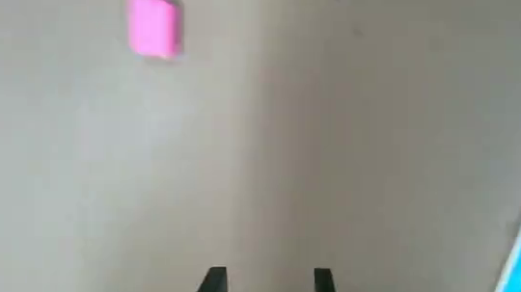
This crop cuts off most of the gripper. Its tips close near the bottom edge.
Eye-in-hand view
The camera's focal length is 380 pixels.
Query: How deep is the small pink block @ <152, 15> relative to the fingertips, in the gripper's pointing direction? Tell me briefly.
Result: Estimated 90 millimeters.
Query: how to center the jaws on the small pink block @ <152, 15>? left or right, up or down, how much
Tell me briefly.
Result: Slide 79 millimeters to the left and 133 millimeters up.
